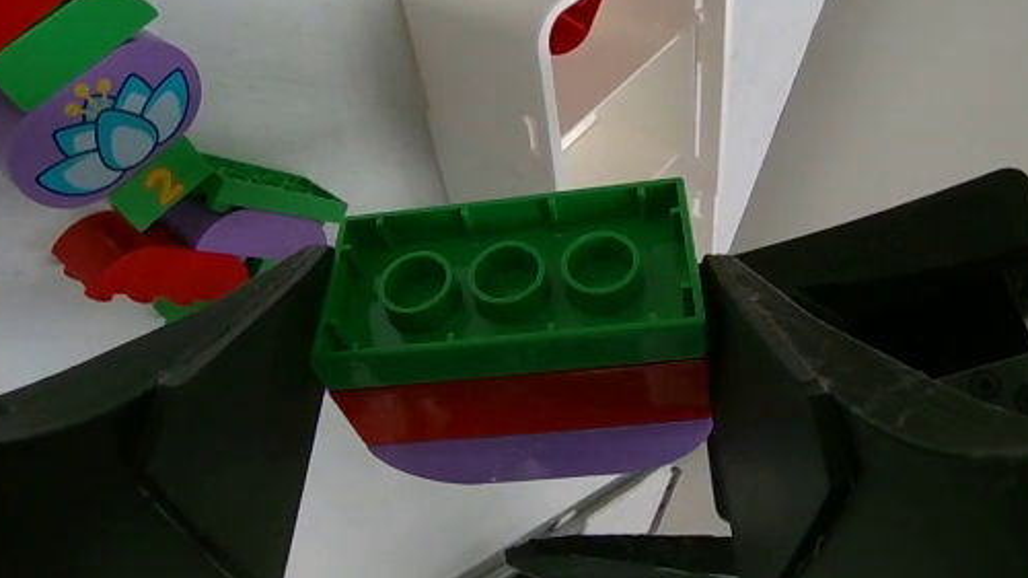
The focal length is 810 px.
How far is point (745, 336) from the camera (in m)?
0.11
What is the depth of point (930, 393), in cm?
8.1
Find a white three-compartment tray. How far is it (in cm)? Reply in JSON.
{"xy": [527, 120], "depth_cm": 33.3}
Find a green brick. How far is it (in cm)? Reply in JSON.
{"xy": [568, 278], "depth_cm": 12.9}
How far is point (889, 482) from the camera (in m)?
0.07
